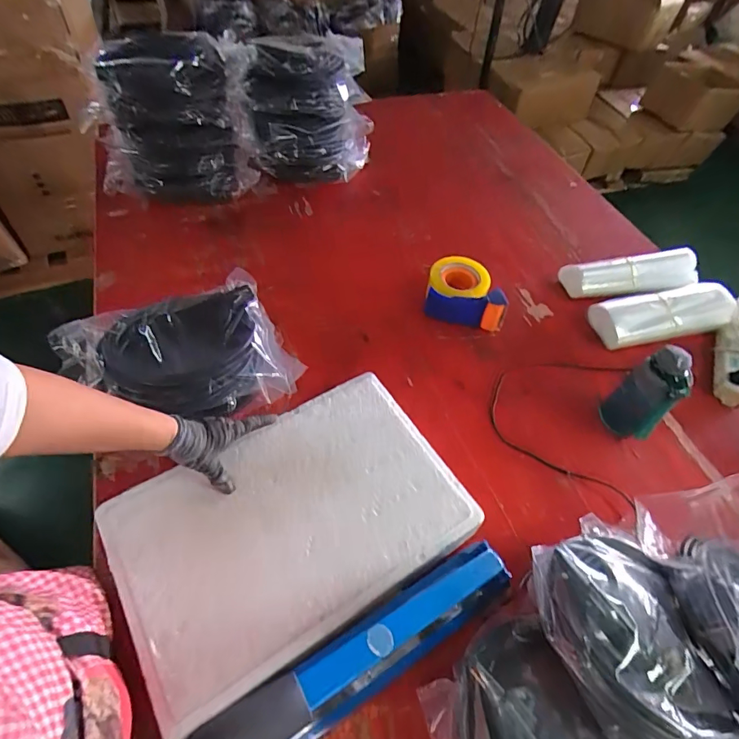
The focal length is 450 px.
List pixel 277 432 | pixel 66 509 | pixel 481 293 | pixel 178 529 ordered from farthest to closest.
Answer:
1. pixel 66 509
2. pixel 481 293
3. pixel 277 432
4. pixel 178 529

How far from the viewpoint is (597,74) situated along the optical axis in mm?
1733

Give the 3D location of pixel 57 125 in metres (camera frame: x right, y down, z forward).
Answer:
(-0.977, -0.763, 1.397)

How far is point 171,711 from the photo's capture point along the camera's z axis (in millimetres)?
453

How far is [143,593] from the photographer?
0.505m

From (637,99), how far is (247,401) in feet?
6.685

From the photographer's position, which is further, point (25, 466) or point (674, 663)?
point (25, 466)

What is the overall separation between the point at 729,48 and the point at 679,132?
0.608 meters

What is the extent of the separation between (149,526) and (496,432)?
51.0 cm

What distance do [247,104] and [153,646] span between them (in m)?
0.954

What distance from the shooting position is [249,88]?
0.896 metres

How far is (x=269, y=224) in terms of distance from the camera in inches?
40.57

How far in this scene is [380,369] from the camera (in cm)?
81.8

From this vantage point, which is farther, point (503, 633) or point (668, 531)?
point (668, 531)

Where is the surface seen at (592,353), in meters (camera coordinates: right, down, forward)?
(0.399, -0.029, 0.801)

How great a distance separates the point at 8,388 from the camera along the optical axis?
1.208 ft

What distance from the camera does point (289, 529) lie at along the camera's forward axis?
564 millimetres

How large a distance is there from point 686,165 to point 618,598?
7.123ft

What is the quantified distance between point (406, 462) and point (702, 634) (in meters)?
0.358

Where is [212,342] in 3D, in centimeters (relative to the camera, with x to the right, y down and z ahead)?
(-23.4, -4.1, 66.5)

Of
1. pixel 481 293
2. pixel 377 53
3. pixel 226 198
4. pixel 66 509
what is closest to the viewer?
pixel 481 293

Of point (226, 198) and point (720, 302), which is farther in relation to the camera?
point (226, 198)

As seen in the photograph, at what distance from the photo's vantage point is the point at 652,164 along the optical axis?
1.884 m
